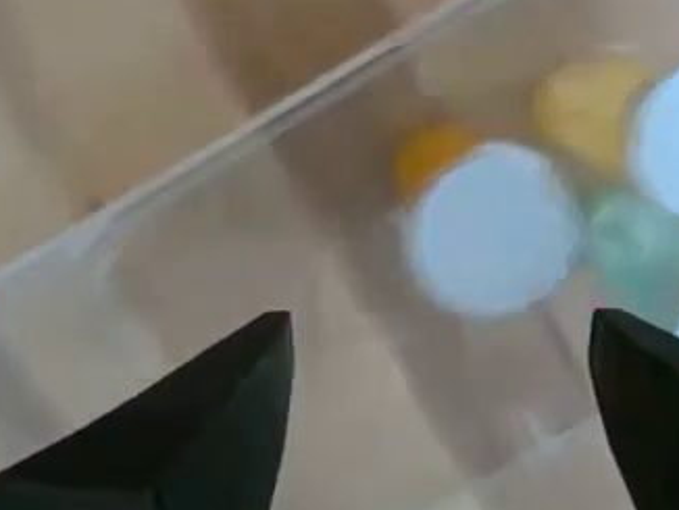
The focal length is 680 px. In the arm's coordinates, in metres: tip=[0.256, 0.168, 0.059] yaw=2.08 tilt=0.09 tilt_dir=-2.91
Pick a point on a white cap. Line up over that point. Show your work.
White cap: pixel (494, 227)
Spot straight below the gripper: (448, 326)
Gap right in the picture ≈ 0.007 m
Gap up in the picture ≈ 0.017 m
Picture right, in the arm's axes = (cos(yaw), sin(yaw)) = (cos(2.08), sin(2.08)) = (-0.487, 0.873)
Picture up, in the arm's axes = (-sin(yaw), cos(yaw)) = (-0.873, -0.487)
Move = gap right * picture right + gap up * picture up = 0.007 * (-0.487, 0.873) + 0.017 * (-0.873, -0.487) = (-0.018, -0.002) m
New position = tip + move = (0.256, 0.168) + (-0.018, -0.002) = (0.238, 0.166) m
Distance to move = sqrt((-0.018)^2 + (-0.002)^2) = 0.018 m
Lined up already (within 0.02 m)? 0.018 < 0.02, so yes
